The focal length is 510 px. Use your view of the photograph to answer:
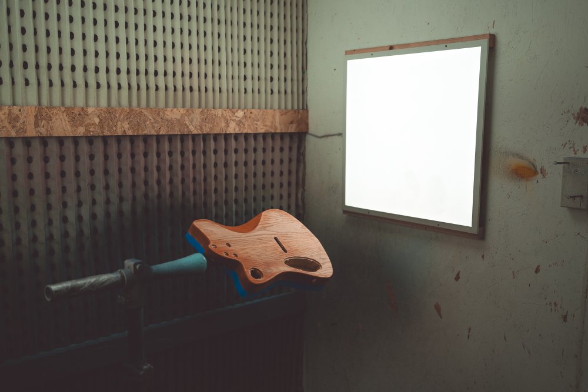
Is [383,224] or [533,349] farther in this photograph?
[383,224]

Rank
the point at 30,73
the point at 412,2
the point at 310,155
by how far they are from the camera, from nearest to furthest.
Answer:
the point at 30,73, the point at 412,2, the point at 310,155

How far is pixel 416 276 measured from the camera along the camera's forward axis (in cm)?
261

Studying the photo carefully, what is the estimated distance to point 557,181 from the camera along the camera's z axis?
2.06 meters

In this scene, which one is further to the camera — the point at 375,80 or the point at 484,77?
the point at 375,80

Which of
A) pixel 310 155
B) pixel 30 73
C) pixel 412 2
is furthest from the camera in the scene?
pixel 310 155

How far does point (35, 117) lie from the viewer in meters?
2.11

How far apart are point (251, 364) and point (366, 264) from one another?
0.89m

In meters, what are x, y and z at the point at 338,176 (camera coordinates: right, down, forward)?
(0.26, -0.12, 2.95)

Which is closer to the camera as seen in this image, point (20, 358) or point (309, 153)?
point (20, 358)

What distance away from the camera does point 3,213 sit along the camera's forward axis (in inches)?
82.5

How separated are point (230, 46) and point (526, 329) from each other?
197cm

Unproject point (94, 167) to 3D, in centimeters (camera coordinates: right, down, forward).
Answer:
(-90, -13, 230)

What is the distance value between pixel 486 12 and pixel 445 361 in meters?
1.64

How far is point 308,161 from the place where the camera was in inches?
122

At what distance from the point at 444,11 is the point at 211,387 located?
227 cm

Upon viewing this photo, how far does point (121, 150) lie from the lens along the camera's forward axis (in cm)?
238

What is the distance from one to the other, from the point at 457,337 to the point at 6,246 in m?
2.06

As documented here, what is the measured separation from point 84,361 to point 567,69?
239 centimetres

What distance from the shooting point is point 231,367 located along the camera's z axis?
2.88 m

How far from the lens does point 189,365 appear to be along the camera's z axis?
2.70 meters

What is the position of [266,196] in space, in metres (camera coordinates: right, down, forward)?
(-0.16, 0.00, 2.96)

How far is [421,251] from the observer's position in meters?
2.58
